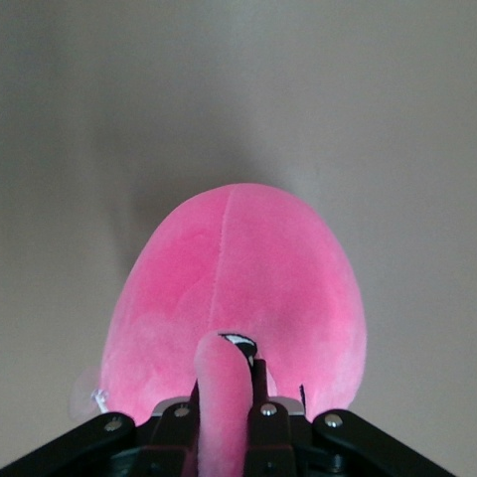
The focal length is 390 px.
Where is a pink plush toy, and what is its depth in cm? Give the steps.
Position in the image: (244, 262)
Edges: (139, 257), (345, 406)
Apparent size = √((345 − 139)² + (406 − 257)²) = 254 px
Physical size ≈ 14.2 cm
Distance = focal length × physical size ÷ apparent size = 390 × 14.2 ÷ 254 = 21.8 cm
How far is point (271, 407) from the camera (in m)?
0.119
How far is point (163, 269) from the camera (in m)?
0.206
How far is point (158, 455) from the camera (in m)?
0.091
